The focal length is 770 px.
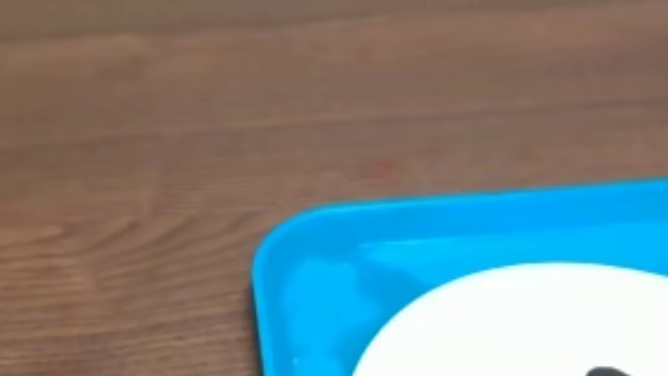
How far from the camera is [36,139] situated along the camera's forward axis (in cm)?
45.3

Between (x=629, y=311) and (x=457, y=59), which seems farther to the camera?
(x=457, y=59)

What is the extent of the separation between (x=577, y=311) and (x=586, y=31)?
31.3 cm

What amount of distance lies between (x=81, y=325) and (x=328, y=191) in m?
0.150

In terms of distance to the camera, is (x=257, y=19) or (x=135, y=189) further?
(x=257, y=19)

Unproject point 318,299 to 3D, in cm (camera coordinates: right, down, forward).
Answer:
(-0.8, 4.9, 34.4)

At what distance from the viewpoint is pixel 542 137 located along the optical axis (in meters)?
0.462

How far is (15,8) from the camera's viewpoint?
57.0cm

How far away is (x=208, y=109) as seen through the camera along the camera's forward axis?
488 millimetres

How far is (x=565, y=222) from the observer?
1.281ft

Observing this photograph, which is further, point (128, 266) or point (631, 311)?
point (128, 266)

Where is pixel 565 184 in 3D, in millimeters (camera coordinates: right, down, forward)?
(118, -3, 425)

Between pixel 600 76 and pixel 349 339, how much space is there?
0.293 metres

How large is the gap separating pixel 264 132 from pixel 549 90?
18.5 centimetres

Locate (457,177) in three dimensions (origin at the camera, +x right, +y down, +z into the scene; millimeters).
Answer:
(64, -6, 429)

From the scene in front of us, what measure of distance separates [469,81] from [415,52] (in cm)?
5.2

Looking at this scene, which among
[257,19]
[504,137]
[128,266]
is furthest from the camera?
[257,19]

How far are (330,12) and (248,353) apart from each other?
364 millimetres

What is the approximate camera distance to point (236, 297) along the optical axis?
1.140 feet

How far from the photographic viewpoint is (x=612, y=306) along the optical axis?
0.328 m

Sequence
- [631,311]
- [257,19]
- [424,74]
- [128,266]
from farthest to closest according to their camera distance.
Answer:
[257,19] → [424,74] → [128,266] → [631,311]

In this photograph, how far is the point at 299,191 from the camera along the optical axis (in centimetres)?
41.4

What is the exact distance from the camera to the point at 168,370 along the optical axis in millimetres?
311
